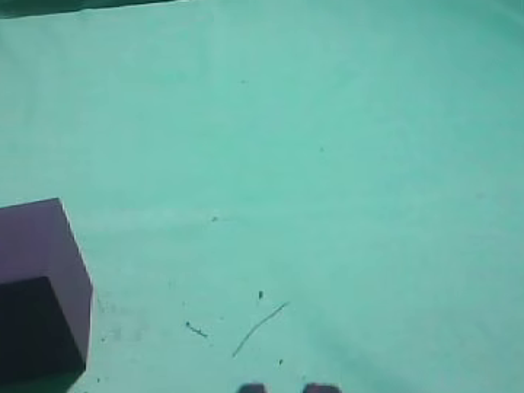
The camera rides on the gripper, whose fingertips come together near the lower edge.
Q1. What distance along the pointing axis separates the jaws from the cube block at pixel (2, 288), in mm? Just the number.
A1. 136

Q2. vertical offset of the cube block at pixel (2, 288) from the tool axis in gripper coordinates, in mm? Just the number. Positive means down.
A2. 57

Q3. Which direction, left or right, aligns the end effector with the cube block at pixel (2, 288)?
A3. left

